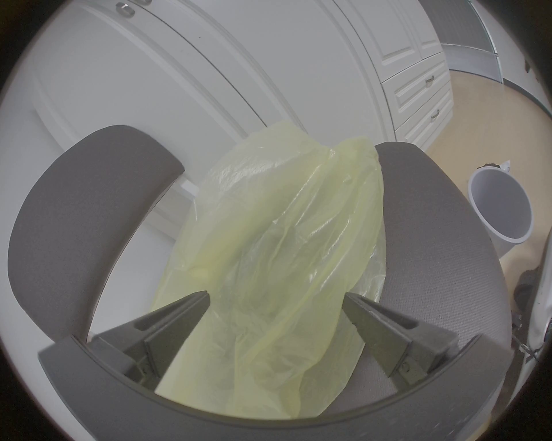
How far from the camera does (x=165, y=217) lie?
1.157 ft

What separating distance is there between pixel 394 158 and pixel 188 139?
38.0cm

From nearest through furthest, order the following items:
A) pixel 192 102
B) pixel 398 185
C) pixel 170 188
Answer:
pixel 398 185 → pixel 192 102 → pixel 170 188

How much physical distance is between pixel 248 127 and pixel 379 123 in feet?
1.42

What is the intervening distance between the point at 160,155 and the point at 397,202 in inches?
15.30

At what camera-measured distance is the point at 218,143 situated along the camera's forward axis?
0.30 metres

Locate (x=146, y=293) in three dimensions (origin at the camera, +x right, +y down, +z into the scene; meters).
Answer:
(-0.450, 0.251, 0.378)

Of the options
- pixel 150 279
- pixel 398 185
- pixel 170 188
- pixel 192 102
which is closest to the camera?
pixel 398 185

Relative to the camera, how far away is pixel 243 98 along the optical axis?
0.26m

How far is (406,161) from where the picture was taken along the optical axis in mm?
139

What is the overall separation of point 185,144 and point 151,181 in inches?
4.73

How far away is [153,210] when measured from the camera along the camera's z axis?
329 millimetres

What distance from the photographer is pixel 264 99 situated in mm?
274

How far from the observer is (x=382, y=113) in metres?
0.36

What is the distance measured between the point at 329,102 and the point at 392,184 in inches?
12.66

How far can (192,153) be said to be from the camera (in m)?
0.29

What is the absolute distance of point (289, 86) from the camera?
26.8 cm

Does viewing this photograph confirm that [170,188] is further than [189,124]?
Yes

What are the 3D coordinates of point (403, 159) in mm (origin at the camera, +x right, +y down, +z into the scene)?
(161, -78, 143)

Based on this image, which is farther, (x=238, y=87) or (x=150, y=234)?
(x=150, y=234)

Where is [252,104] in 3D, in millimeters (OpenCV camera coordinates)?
(-51, -259, 274)

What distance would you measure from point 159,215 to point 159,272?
0.27 metres

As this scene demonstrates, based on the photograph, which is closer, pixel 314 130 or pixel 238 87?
pixel 238 87
